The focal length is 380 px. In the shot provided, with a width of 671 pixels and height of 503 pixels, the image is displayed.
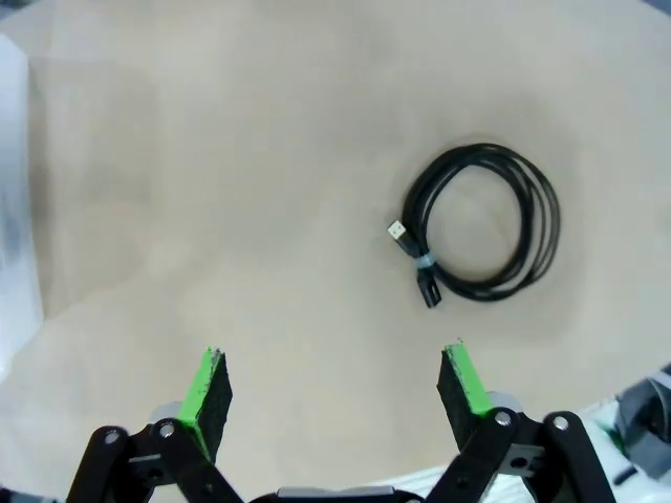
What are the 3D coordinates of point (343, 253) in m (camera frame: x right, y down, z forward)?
(0.008, -0.005, 0.342)

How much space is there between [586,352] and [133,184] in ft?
1.822

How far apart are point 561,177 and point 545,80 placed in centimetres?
11.2

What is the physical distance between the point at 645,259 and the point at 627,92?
0.762 feet

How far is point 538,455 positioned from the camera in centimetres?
8.6

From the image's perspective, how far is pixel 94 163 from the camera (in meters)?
0.294

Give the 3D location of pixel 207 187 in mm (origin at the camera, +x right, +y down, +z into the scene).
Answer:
(-110, -62, 315)

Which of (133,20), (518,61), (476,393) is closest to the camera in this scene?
(476,393)

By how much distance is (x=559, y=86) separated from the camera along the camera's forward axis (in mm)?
348

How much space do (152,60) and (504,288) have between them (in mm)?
416

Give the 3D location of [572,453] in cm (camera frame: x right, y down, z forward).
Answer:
(6.2, 5.0, 7.5)

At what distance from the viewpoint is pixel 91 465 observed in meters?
0.073

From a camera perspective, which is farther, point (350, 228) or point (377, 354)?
point (377, 354)

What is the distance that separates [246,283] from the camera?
0.333 m

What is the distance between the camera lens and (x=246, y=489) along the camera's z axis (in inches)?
14.66

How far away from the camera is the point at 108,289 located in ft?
1.030

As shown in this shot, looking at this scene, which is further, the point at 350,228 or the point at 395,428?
the point at 395,428

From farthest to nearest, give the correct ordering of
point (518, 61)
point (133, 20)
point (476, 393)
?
point (518, 61), point (133, 20), point (476, 393)

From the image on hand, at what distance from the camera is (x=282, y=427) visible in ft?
1.191

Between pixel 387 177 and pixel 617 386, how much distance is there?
18.71 inches

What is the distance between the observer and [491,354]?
0.386 metres

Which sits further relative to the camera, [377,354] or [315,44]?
[377,354]

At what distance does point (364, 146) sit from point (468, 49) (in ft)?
0.508
